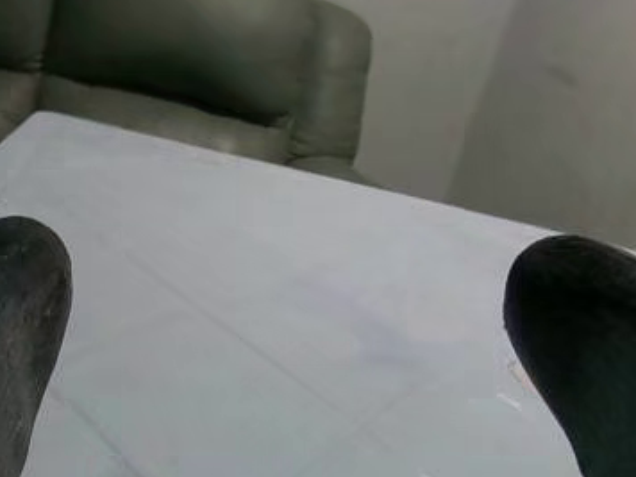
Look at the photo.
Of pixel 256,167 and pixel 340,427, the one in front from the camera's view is pixel 340,427.
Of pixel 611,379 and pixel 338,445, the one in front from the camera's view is pixel 611,379.
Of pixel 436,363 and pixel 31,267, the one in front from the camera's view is pixel 31,267.
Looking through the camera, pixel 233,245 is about 0.513 metres away.
